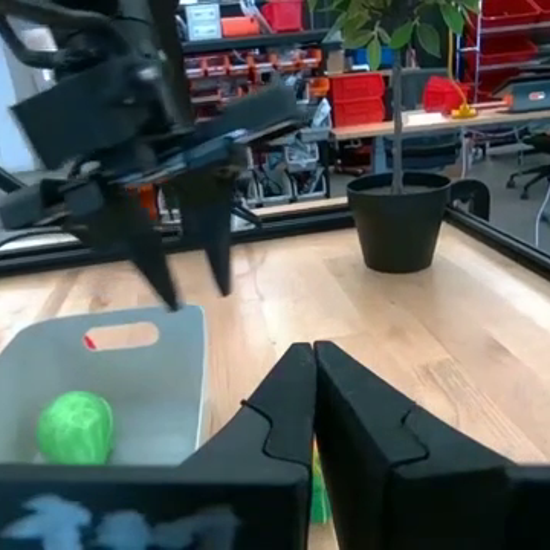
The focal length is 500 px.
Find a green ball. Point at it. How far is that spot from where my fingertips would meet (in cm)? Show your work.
Where the fingertips would meet: pixel (309, 361), depth ≈ 10.9 cm
Green ball: pixel (74, 428), depth ≈ 30.9 cm
Forward = object depth - fingertip depth = 30.9 - 10.9 = 20.0 cm
Right of the fingertips ≈ -12.9 cm
Down from the fingertips ≈ 7.7 cm
Distance = √(forward² + right² + down²) = √(20.0² + (-12.9)² + 7.7²) = 25.0 cm
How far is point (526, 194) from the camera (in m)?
3.50
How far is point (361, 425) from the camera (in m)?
0.07
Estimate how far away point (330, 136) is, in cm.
227.3
